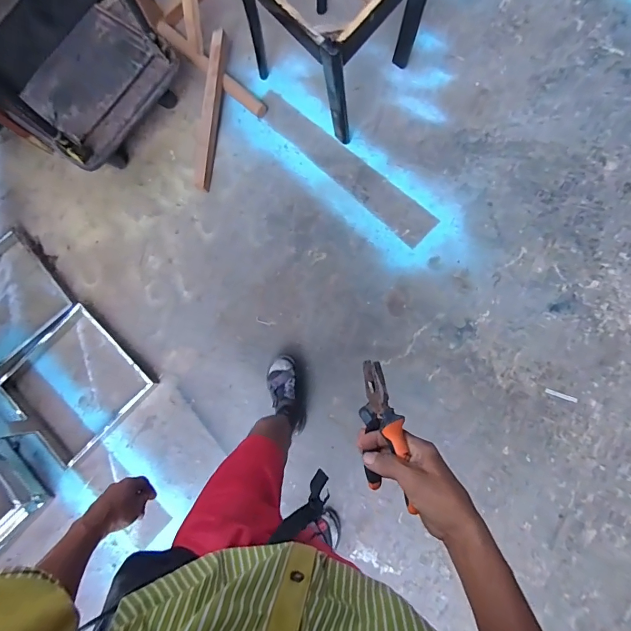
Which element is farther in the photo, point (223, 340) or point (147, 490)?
point (223, 340)

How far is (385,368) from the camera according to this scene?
49.14 inches

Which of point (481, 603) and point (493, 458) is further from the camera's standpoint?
point (493, 458)

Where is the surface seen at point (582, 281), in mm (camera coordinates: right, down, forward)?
(825, -106, 1243)

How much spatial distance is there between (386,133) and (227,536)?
130.7cm

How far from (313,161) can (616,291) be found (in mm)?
1046

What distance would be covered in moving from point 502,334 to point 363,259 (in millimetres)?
489

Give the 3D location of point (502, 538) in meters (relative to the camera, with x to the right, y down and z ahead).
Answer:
(0.539, 0.640, 1.183)

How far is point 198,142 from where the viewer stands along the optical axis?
1.386 metres

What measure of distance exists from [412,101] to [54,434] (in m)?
1.637

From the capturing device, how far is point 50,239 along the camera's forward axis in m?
1.372

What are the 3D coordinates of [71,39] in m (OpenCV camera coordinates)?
(-0.774, -0.877, 1.231)

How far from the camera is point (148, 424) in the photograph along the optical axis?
4.142 ft

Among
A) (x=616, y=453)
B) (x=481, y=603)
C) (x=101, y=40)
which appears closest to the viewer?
(x=481, y=603)

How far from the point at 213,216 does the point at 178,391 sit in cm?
59.3

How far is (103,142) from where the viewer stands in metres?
1.212

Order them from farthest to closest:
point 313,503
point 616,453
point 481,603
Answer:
1. point 616,453
2. point 313,503
3. point 481,603

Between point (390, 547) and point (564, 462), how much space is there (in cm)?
56.3

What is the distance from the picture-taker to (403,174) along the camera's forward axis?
1.348 meters

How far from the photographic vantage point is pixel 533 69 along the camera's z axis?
1349mm

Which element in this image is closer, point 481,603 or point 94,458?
point 481,603

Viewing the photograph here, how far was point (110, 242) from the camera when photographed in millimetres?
1376

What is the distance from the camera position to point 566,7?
4.452ft
